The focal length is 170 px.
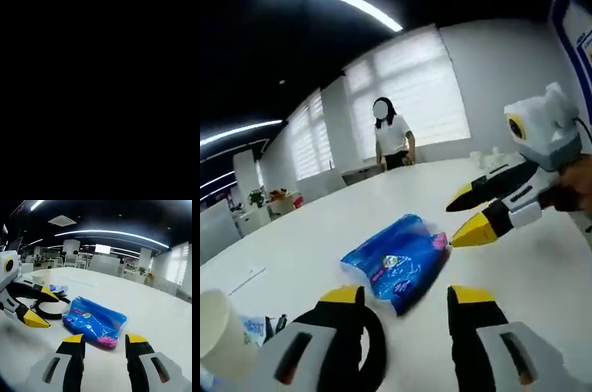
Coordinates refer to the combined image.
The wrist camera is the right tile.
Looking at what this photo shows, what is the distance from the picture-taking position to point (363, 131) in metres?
2.54

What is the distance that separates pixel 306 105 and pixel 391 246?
12.934ft

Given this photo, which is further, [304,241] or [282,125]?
[282,125]

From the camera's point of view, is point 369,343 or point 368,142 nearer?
point 369,343

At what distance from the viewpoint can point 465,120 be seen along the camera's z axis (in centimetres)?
180.9

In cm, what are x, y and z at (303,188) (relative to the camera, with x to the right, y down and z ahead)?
(-82.5, -7.9, 138.1)

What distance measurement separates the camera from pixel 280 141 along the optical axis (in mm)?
3910

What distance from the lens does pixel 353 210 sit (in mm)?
562

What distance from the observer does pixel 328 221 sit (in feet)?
1.67

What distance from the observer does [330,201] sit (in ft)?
2.68

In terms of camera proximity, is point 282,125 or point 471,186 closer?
point 471,186

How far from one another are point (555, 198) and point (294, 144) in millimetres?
4531

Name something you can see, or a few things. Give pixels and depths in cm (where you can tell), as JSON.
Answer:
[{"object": "blue packet", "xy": [396, 265], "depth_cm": 18.2}, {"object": "person", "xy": [393, 134]}, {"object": "white desk", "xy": [535, 270], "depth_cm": 13.7}]

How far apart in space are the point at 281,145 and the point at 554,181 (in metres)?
5.30

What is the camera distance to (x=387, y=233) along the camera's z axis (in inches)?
8.48

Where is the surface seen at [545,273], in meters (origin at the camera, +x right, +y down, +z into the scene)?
(0.166, 0.085, 0.124)

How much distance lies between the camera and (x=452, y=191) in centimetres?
50.9

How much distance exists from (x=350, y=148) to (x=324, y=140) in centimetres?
72.3
